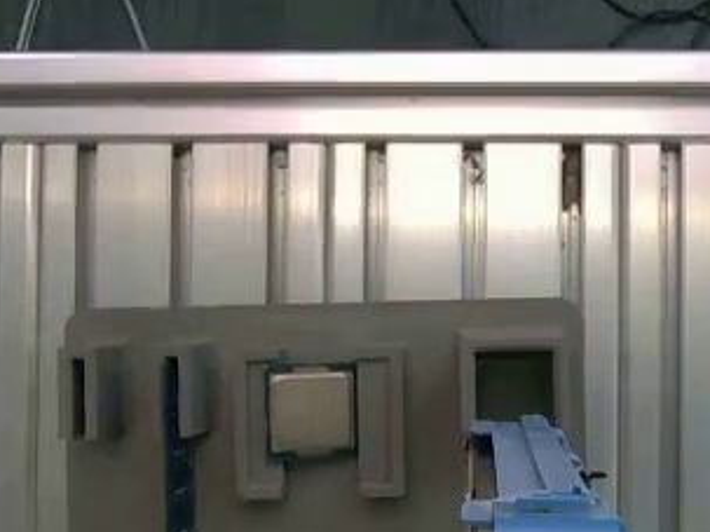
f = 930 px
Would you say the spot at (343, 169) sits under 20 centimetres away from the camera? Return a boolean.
false
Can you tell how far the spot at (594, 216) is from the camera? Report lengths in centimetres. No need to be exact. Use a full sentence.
The spot at (594, 216) lies at roughly 37 centimetres from the camera.
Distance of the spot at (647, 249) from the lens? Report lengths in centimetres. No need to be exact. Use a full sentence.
By my estimate, the spot at (647, 249) is 37 centimetres from the camera.
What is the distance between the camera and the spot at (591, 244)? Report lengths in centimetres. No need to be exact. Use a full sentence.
The spot at (591, 244) sits 37 centimetres from the camera.
